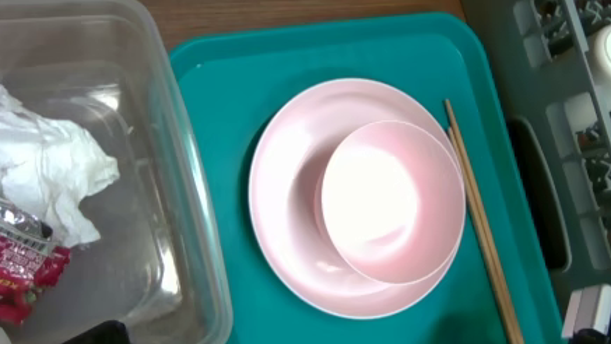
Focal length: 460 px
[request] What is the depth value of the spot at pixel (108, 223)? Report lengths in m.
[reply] Roughly 0.307m
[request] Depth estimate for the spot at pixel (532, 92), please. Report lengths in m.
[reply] Roughly 0.397m
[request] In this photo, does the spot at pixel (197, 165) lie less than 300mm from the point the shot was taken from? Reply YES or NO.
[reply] YES
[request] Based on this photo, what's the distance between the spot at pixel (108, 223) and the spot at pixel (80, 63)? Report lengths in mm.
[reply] Roughly 101mm
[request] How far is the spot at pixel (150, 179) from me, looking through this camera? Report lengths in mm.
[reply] Roughly 320mm
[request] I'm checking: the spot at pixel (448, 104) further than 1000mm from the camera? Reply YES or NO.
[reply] NO
